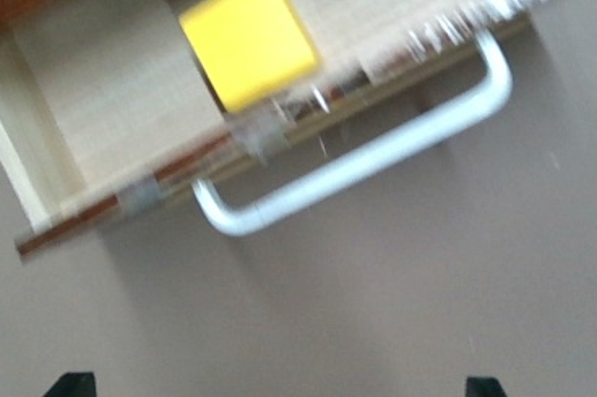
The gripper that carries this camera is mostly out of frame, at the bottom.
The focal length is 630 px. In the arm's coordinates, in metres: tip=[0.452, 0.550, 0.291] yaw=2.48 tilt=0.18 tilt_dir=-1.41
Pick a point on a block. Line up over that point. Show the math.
Block: pixel (247, 42)
Spot straight below the gripper: (365, 249)
Gap right in the picture ≈ -0.042 m
Gap up in the picture ≈ 0.118 m
Picture right, in the arm's axes = (cos(yaw), sin(yaw)) = (cos(2.48), sin(2.48)) = (-0.789, 0.614)
Picture up, in the arm's axes = (-sin(yaw), cos(yaw)) = (-0.614, -0.789)
Move = gap right * picture right + gap up * picture up = -0.042 * (-0.789, 0.614) + 0.118 * (-0.614, -0.789) = (-0.039, -0.119) m
New position = tip + move = (0.452, 0.550) + (-0.039, -0.119) = (0.413, 0.431) m
Length of the move = sqrt((-0.039)^2 + (-0.119)^2) = 0.125 m
Already lined up (within 0.02 m)? 0.125 >= 0.02, so no
